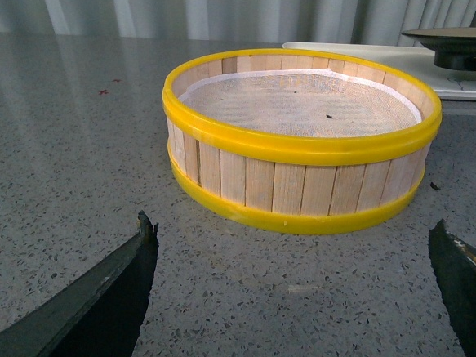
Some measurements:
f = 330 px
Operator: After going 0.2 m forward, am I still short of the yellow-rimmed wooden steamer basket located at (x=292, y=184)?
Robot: no
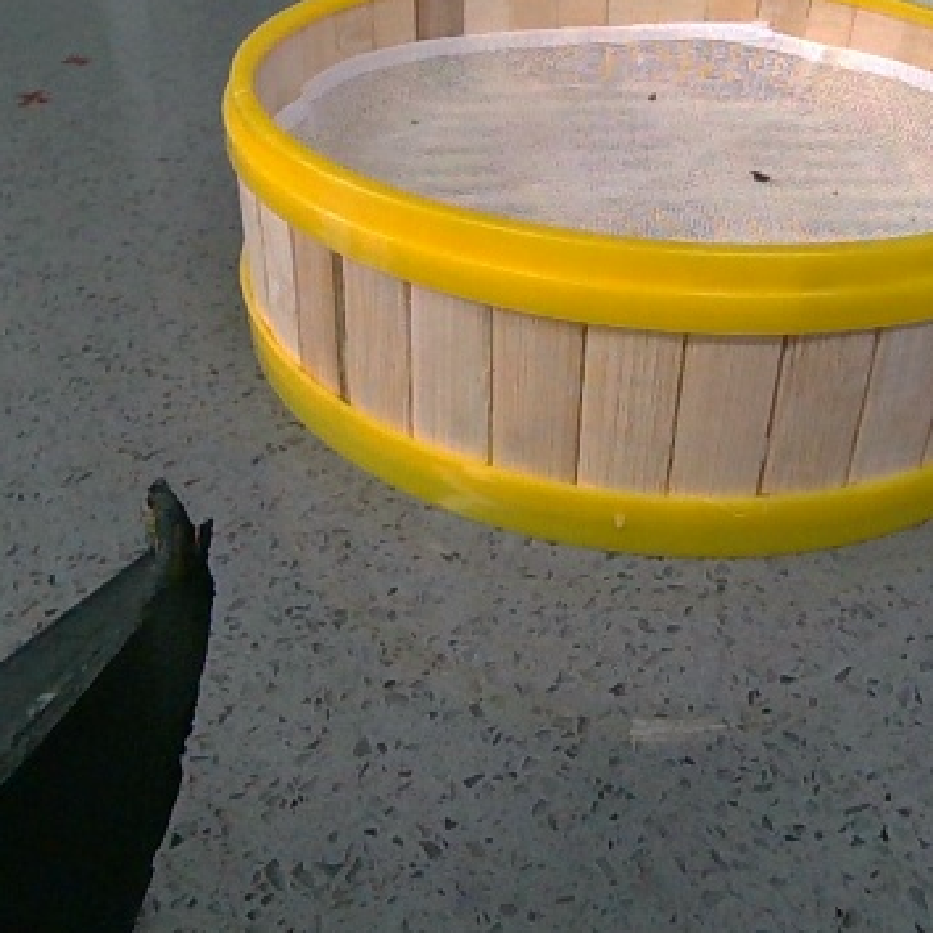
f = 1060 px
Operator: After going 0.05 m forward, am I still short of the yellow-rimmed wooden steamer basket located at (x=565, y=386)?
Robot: yes
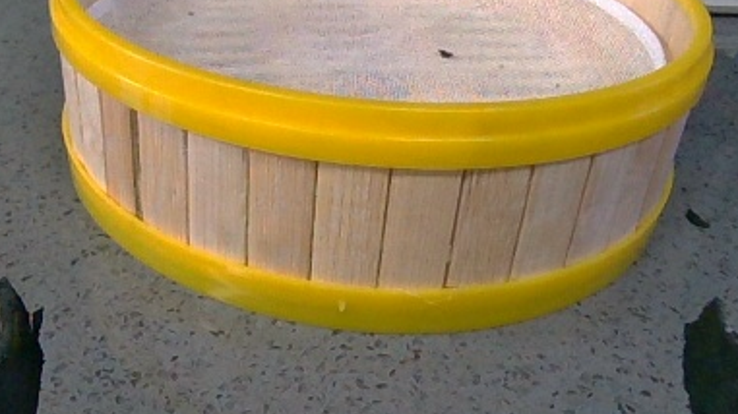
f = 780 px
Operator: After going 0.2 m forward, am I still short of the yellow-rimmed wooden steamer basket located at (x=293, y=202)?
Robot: no
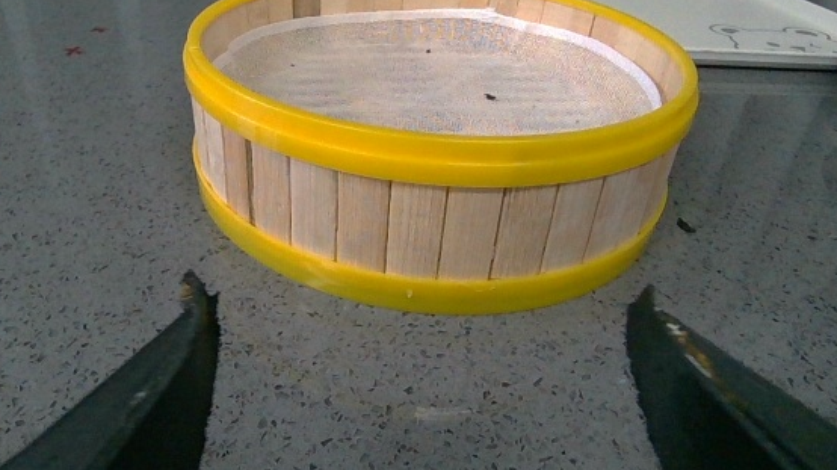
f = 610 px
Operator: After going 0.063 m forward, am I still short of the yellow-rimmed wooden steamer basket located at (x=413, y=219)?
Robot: yes
